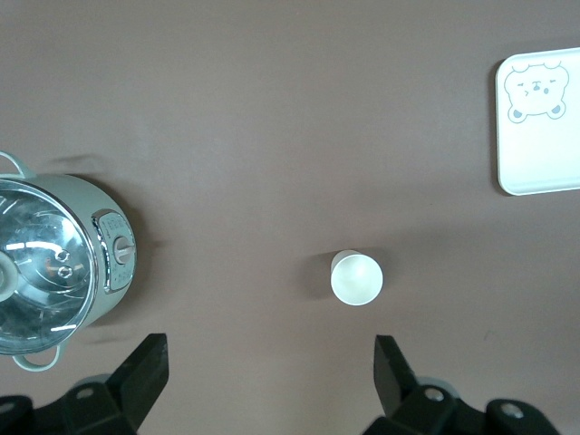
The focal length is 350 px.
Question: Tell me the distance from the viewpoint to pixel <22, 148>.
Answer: 56.9cm.

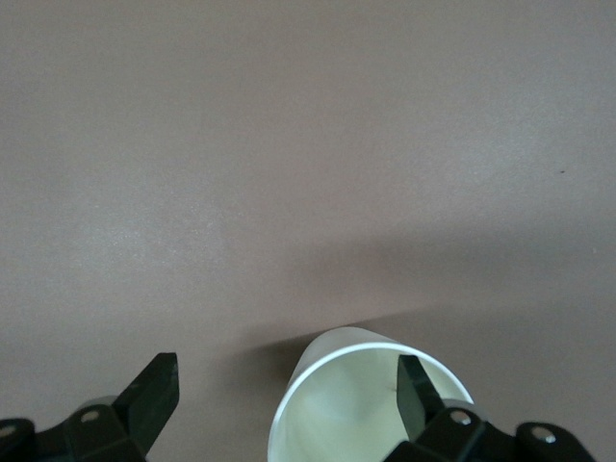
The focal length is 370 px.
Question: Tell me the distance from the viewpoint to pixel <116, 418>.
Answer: 10.5cm.

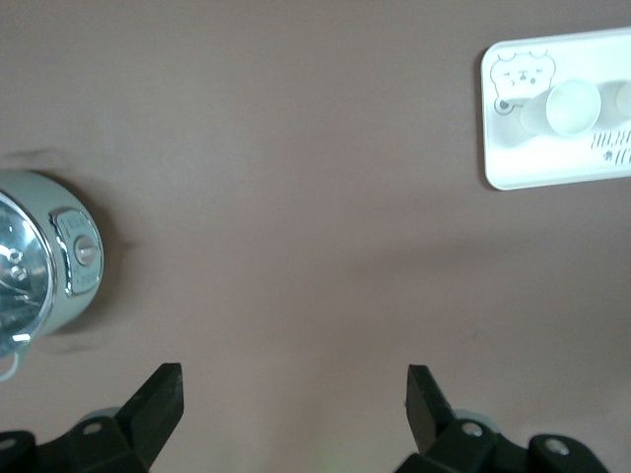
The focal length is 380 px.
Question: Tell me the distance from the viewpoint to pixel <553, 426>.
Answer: 68.9cm.

